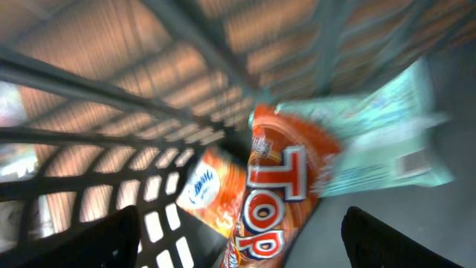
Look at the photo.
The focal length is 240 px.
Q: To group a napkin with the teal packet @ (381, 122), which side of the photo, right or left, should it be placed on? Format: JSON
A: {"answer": "right"}
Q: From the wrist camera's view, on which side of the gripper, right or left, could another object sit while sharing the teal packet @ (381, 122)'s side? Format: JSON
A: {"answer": "right"}
